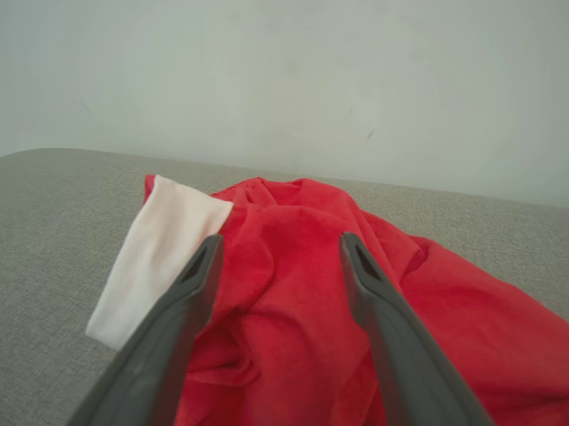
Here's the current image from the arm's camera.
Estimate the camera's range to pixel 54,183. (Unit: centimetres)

Along the camera's viewing axis, pixel 54,183 is 34.7 centimetres out.

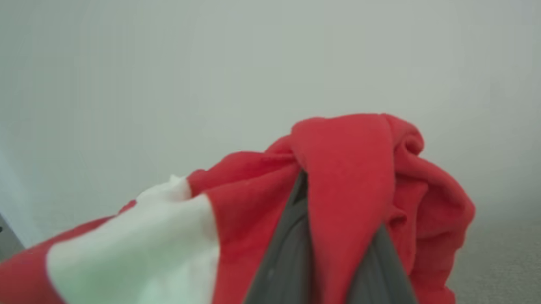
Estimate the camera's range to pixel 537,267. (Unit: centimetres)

Along the camera's viewing axis, pixel 537,267 is 26.2 centimetres out.

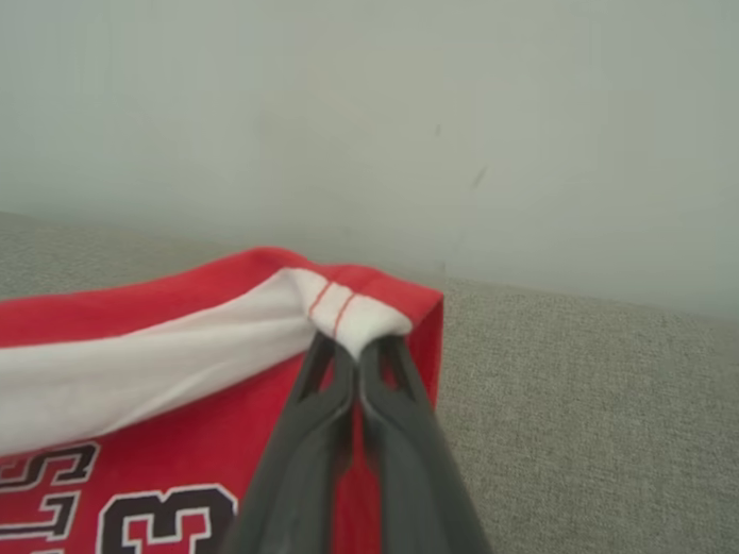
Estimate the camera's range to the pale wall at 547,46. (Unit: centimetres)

Along the camera's viewing axis, the pale wall at 547,46 is 32.7 centimetres out.

